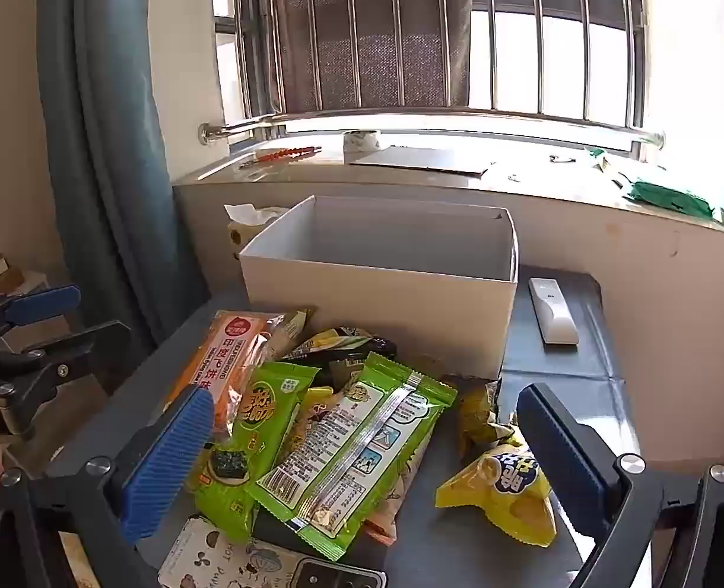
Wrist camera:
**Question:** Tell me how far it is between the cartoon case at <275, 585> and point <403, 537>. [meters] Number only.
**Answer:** 0.102

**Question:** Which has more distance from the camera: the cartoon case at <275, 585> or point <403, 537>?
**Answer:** point <403, 537>

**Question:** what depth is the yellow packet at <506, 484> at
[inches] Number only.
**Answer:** 8.5

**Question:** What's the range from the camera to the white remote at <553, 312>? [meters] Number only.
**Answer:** 0.406

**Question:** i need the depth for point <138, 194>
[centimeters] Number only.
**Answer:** 63.2

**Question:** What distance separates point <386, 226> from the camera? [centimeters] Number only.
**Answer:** 52.6

